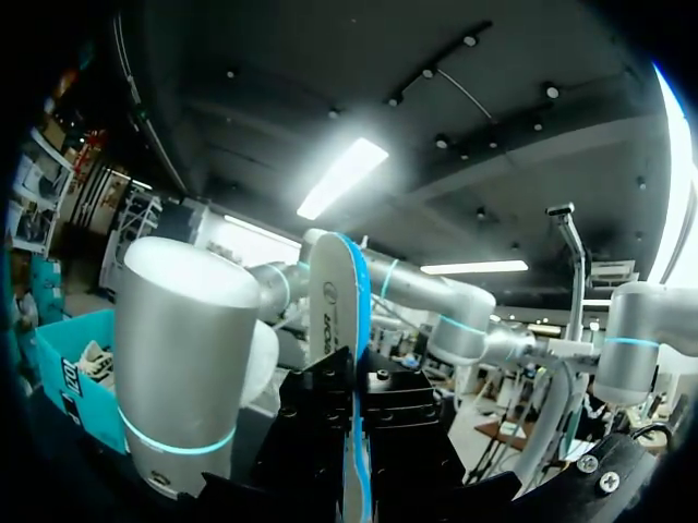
Pixel (x=352, y=156) lies at roughly 1.84m from the camera.
Pixel (x=446, y=246) appears at a camera distance of 3.94m.
Of pixel (x=484, y=399) and pixel (x=207, y=394), nearest the camera position is pixel (x=207, y=394).
Measured point to point, pixel (x=550, y=317) and pixel (x=352, y=156) are 5.64m apart.
The z-distance from the camera to pixel (x=550, y=317) is 4.00m.
Pixel (x=481, y=444) appears at a camera distance of 1.75m.
